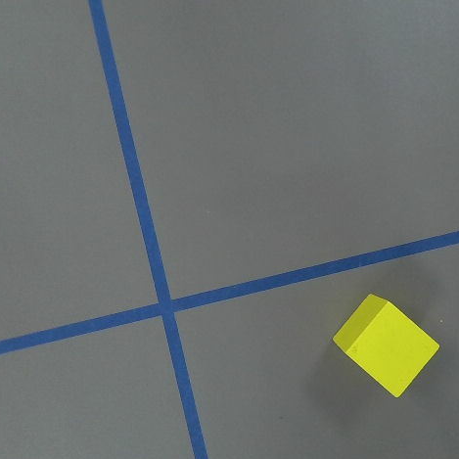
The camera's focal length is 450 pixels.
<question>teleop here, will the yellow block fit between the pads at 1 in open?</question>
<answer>No.</answer>
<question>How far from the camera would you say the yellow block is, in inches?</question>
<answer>12.7</answer>
